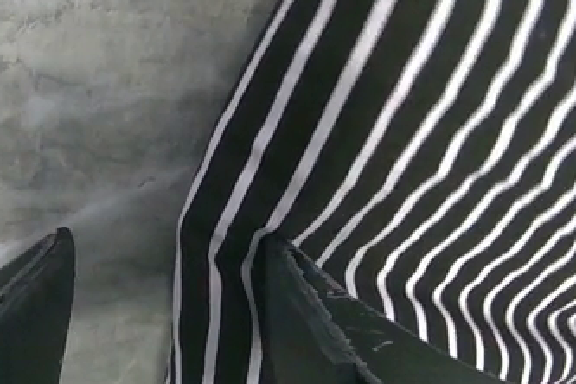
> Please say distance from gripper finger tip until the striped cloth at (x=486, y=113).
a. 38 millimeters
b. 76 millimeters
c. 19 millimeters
b
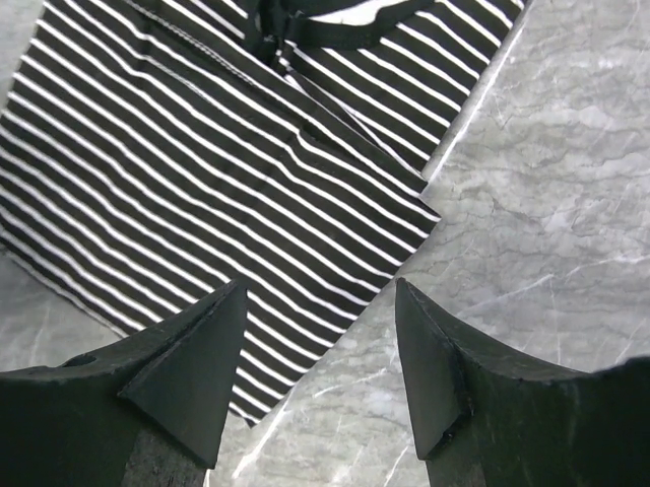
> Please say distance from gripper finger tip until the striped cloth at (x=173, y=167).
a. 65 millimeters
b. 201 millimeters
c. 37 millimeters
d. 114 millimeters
d
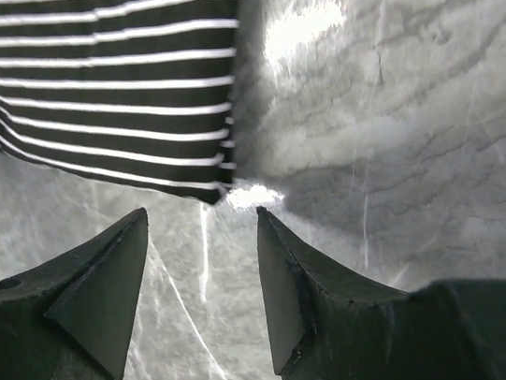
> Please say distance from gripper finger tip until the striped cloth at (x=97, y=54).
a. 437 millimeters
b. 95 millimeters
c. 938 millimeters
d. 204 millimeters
b
